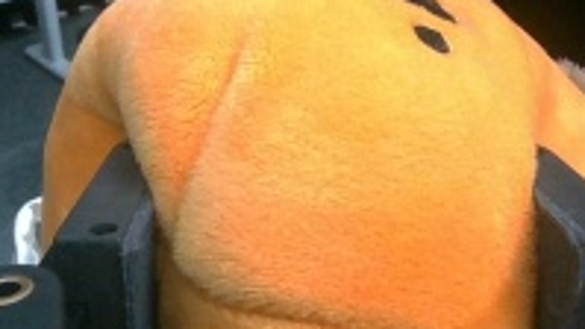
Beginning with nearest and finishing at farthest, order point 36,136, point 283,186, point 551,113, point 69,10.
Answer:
point 283,186
point 551,113
point 36,136
point 69,10

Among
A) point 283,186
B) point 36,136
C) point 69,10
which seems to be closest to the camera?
point 283,186

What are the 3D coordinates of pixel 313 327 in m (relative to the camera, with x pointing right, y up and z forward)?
(0.002, -0.018, 0.072)

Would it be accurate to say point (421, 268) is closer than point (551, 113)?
Yes

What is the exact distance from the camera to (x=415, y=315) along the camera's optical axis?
0.075 metres

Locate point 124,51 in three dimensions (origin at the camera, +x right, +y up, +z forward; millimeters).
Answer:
(-24, 16, 89)

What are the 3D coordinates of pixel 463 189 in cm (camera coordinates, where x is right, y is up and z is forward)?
(2.1, -0.3, 7.9)

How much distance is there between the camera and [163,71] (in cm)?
8.3

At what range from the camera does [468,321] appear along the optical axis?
0.077 meters

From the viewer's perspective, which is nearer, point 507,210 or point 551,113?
point 507,210

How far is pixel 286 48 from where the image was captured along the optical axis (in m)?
0.081

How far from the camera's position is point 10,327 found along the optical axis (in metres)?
0.062

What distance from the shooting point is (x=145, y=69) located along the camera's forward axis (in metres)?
0.084

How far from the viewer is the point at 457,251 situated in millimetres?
78

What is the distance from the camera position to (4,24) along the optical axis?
2.135 m

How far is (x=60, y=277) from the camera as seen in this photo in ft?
0.238

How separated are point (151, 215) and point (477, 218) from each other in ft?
0.133

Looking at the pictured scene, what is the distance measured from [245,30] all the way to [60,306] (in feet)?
0.134

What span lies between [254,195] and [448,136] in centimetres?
2.5

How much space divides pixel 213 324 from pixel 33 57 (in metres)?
2.107

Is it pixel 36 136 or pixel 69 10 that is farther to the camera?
pixel 69 10

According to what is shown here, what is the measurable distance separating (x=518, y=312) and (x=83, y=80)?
7.4 cm
